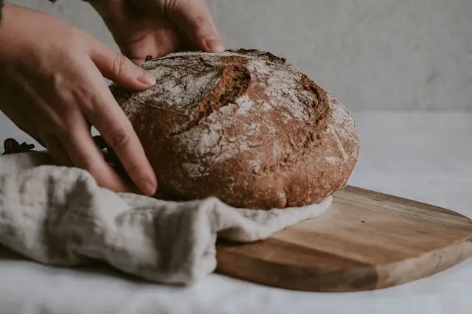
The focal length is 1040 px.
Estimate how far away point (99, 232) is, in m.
0.723
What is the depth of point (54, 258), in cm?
74.0
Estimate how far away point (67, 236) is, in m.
0.737
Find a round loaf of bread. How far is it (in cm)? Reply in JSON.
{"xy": [241, 129], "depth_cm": 81.6}
